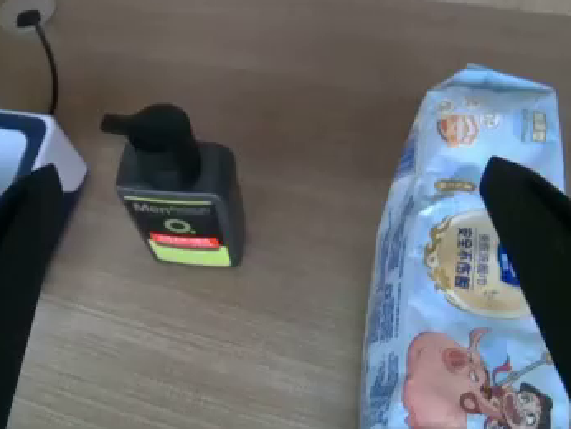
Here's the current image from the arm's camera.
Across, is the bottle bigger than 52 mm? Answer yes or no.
Yes.

